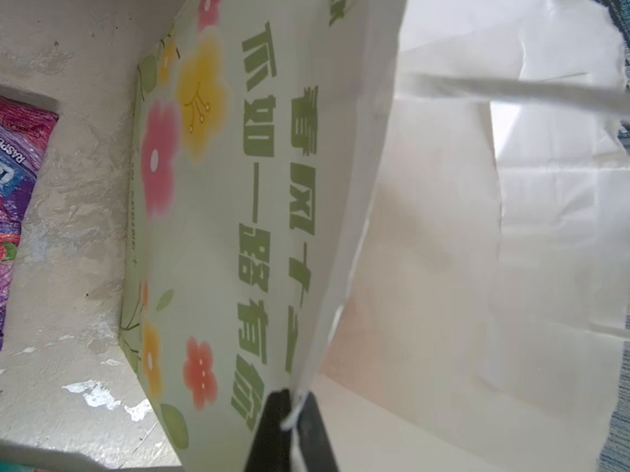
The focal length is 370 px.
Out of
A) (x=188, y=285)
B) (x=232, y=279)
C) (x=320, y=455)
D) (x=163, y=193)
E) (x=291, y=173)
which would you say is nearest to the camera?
(x=320, y=455)

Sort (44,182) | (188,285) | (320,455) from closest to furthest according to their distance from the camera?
1. (320,455)
2. (188,285)
3. (44,182)

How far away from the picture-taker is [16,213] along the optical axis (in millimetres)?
222

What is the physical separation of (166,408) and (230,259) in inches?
3.27

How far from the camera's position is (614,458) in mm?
708

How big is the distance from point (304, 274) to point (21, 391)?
0.27m

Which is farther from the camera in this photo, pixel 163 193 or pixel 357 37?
pixel 163 193

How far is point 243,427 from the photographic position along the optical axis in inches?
4.62

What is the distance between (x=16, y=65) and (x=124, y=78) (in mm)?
68

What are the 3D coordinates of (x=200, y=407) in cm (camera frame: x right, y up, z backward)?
(-4.3, -6.0, -14.1)

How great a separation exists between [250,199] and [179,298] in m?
0.07

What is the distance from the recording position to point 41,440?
260mm

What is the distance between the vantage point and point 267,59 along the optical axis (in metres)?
0.11

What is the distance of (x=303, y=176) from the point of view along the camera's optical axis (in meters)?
0.10

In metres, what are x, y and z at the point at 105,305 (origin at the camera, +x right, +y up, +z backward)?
(-0.161, -0.049, -0.277)

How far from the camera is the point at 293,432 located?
0.08 metres

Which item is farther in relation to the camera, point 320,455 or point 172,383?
point 172,383

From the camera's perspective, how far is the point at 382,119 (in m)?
0.07

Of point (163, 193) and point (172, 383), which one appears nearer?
point (172, 383)

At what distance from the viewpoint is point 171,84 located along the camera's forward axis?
7.11 inches

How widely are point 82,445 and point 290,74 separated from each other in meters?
0.31

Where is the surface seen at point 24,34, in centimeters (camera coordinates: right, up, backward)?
(-19.8, 12.8, -22.8)

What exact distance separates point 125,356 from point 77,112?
17.2 cm
